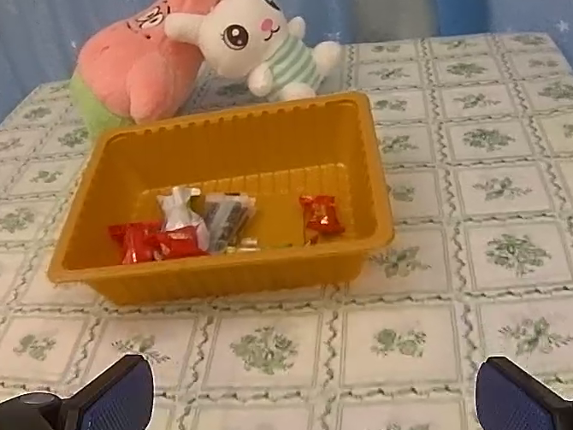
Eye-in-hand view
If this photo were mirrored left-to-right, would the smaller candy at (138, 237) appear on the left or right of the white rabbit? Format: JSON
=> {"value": "right"}
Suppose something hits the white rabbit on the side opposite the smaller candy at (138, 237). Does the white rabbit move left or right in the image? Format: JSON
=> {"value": "left"}
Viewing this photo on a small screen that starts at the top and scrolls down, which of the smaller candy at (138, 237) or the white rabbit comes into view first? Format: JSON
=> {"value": "the white rabbit"}
